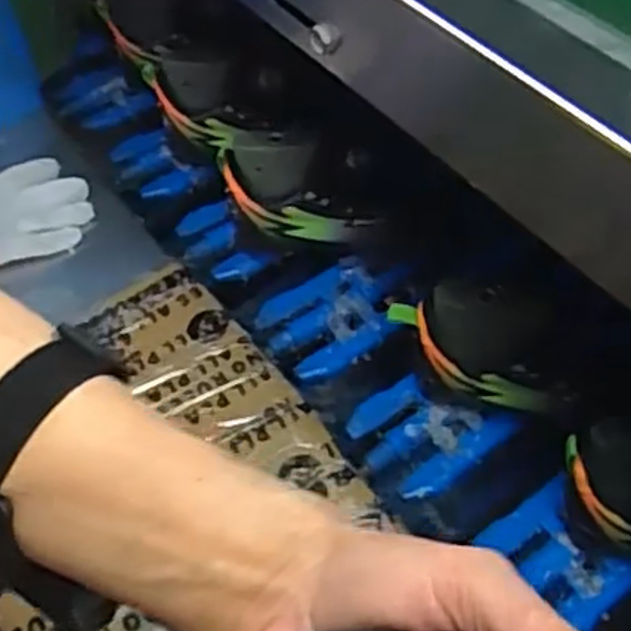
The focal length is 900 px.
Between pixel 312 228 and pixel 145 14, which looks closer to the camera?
pixel 312 228

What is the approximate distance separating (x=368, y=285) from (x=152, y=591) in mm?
525

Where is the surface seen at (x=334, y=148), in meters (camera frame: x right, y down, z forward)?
(0.016, -0.141, 0.746)

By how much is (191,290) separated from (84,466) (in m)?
0.48

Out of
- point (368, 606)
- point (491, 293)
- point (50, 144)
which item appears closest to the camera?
point (368, 606)

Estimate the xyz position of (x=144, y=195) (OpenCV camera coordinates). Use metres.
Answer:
(-0.174, -0.125, 0.939)

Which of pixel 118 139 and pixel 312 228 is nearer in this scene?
pixel 312 228

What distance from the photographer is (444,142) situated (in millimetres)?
427

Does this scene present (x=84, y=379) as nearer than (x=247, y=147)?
Yes

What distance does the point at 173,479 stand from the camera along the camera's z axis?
30.7 centimetres

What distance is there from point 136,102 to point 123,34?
0.08 meters

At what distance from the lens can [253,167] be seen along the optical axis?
2.572ft

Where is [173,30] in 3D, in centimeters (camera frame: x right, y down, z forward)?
(-15.2, -30.6, 95.5)

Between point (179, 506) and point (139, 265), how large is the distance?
1.775 feet

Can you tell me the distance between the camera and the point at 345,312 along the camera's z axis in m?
0.80

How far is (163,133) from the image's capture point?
0.95 m

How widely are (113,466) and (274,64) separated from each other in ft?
1.94

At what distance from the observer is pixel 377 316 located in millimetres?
797

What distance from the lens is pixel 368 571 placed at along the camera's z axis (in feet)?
0.89

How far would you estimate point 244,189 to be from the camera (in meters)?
0.80

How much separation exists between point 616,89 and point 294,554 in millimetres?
208

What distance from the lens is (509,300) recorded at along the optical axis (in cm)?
62.3

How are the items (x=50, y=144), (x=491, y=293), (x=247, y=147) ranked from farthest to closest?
(x=50, y=144) > (x=247, y=147) > (x=491, y=293)
